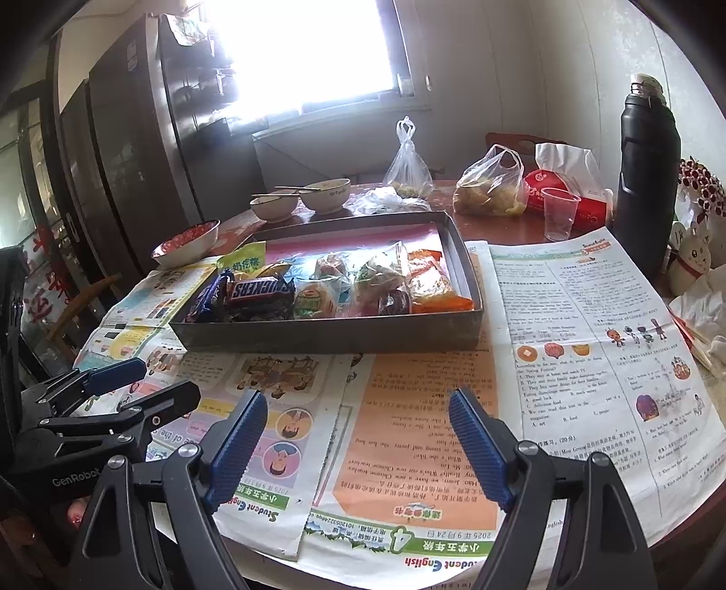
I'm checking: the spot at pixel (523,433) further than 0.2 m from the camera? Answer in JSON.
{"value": false}

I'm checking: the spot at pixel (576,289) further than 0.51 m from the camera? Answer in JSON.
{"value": false}

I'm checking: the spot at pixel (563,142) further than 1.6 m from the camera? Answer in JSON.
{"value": false}

